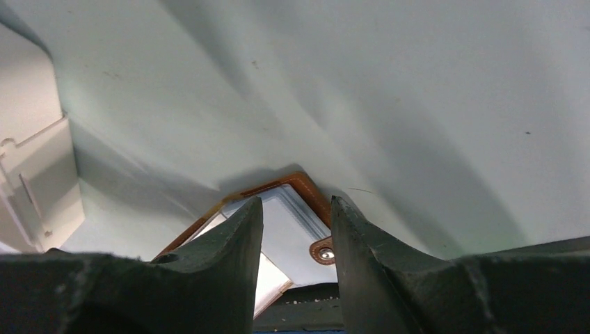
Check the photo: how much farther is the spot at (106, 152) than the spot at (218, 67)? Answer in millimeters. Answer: 92 millimeters.
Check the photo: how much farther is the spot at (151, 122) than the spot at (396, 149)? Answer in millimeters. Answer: 51 millimeters.
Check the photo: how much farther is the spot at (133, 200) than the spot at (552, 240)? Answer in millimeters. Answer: 133 millimeters.
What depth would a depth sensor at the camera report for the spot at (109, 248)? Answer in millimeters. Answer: It's 410 millimeters away.
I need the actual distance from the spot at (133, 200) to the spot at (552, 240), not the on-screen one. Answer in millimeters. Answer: They're about 326 millimeters apart.
